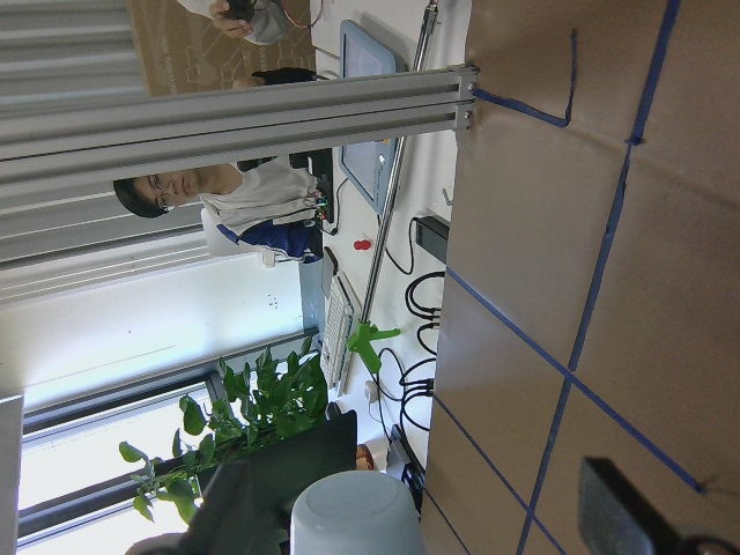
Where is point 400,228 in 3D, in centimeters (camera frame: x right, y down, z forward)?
(5.2, -9.1, 99.6)

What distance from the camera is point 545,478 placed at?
64.9 cm

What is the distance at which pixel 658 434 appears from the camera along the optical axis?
1.568 feet

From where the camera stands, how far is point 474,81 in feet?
1.89

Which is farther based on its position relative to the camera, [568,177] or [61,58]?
[61,58]

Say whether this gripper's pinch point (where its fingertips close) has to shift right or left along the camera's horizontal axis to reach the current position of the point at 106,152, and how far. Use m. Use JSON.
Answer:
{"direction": "left", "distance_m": 0.233}

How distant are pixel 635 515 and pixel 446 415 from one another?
2.480 feet

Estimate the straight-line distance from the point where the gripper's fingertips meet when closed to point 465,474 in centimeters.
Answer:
73.5

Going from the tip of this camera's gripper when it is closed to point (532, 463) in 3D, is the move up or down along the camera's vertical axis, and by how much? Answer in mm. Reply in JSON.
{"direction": "down", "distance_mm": 173}

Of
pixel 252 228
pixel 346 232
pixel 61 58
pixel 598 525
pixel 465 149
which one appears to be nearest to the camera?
pixel 598 525

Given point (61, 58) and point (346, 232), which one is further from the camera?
point (61, 58)

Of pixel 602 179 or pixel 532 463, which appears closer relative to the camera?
pixel 602 179

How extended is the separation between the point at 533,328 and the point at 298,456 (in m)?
0.62

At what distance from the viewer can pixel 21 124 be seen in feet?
1.37

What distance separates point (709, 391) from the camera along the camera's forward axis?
0.42 metres

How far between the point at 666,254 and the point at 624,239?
40mm

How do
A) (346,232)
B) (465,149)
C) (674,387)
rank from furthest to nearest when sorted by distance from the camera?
(346,232), (465,149), (674,387)

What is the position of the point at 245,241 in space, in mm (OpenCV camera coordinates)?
(-410, -118, 1741)

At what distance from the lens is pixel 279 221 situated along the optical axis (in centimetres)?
168.7

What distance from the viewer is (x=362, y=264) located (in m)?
1.20

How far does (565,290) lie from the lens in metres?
0.54

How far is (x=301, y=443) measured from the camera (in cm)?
102.9

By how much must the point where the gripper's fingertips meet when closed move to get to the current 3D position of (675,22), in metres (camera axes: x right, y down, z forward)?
(0.202, -0.238, 0.217)

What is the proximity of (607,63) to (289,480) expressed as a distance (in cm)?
92.5

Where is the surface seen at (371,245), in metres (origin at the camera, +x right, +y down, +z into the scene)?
(-0.002, -0.068, 1.139)

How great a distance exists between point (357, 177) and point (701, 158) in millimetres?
732

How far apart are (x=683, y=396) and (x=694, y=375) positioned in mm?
23
